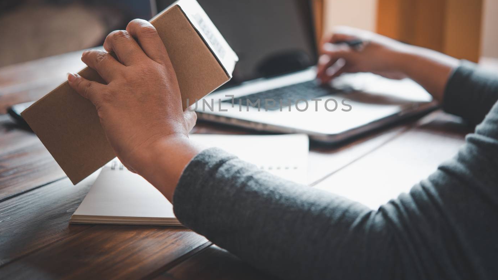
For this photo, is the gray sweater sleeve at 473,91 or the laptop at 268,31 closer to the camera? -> The gray sweater sleeve is in front.
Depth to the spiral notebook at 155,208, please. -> 675 mm, roughly.
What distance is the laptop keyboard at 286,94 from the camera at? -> The depth is 965 mm.
